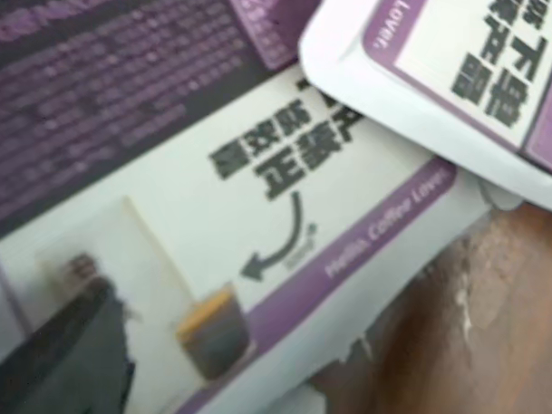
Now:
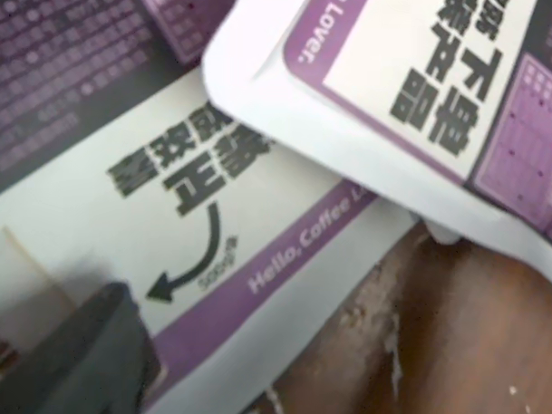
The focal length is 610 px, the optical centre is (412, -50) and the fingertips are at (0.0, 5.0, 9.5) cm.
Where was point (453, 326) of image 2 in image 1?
[517, 285]
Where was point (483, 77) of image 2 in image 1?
[531, 61]
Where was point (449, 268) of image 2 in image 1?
[512, 234]
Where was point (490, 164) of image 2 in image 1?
[540, 135]
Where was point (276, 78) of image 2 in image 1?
[357, 60]
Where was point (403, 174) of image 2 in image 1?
[467, 143]
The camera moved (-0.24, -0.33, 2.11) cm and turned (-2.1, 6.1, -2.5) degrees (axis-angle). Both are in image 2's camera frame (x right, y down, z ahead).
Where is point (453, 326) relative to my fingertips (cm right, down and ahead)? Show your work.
Match in image 1: (517, 285)
Lens distortion: small
Corrected for the turn = (517, 285) rotated by (2.1, -6.1, 2.5) degrees = (436, 256)
Parallax in y = 256 - 326 = -70 px
Pixels from centre = 256 - (-50) = 306 px
Depth = (focal length * move down - pixels from centre * move ahead) / parallax = (610 * (-0.33) - 306 * 2.11) / (-70) = (-201.3 - 645.66) / (-70) = -846.96 / (-70) = 12.1 cm
Right of the camera ~ 0.8 cm
Down from the camera ~ 6.9 cm
From the fingertips = (right, down, depth) - fingertips = (0.8, 6.9, 12.1) - (0.0, 5.0, 9.5) = (0.8, 1.9, 2.6) cm
Would closing now pinch that exact spot? no
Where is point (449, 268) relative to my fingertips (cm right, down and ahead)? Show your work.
Match in image 1: (512, 234)
Lens distortion: small
Corrected for the turn = (512, 234) rotated by (2.1, -6.1, 2.5) degrees = (434, 207)
Parallax in y = 207 - 268 = -61 px
Pixels from centre = 207 - (-50) = 257 px
Depth = (focal length * move down - pixels from centre * move ahead) / parallax = (610 * (-0.33) - 257 * 2.11) / (-61) = (-201.3 - 542.27) / (-61) = -743.57 / (-61) = 12.2 cm
Right of the camera ~ 0.7 cm
Down from the camera ~ 5.9 cm
From the fingertips = (right, down, depth) - fingertips = (0.7, 5.9, 12.2) - (0.0, 5.0, 9.5) = (0.7, 0.9, 2.7) cm
Would closing now pinch that exact spot? no
